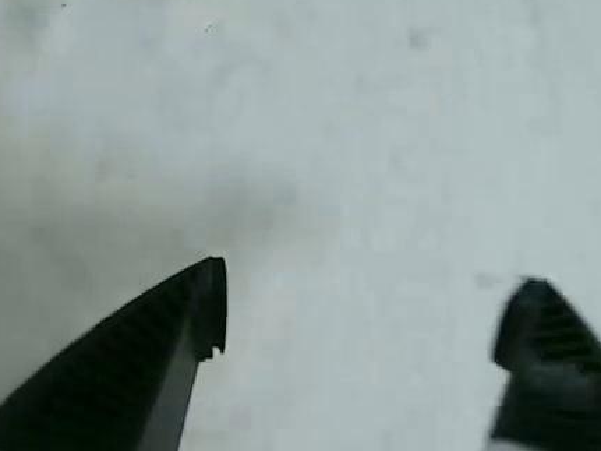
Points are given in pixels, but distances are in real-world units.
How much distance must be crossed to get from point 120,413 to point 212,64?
10.9cm

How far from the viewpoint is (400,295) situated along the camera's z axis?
7.11 inches

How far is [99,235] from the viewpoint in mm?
159

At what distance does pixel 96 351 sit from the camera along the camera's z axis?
0.329 ft

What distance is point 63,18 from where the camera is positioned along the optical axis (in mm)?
161

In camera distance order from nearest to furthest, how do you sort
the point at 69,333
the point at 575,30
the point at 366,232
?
the point at 69,333, the point at 366,232, the point at 575,30

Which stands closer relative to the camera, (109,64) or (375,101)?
(109,64)

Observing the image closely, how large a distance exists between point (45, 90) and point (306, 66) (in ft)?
0.235

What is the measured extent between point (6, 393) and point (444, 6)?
162 millimetres

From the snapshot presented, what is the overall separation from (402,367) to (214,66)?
0.323 ft

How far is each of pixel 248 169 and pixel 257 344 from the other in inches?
1.84

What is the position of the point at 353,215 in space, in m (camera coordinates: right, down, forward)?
(0.015, -0.003, 0.179)

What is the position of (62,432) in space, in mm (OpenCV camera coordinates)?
(-31, 27, 83)

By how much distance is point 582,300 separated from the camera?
196 millimetres

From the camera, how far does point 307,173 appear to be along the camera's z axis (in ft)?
0.577

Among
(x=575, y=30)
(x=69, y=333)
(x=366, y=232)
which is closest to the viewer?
(x=69, y=333)

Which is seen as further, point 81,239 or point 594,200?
point 594,200

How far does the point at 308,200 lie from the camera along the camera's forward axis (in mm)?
175

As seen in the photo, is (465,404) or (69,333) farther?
(465,404)

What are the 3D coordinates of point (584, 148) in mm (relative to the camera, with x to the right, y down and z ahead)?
(89, -24, 201)

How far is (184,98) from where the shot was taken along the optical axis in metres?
0.168

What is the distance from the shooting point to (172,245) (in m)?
0.164

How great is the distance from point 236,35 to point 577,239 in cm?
12.0
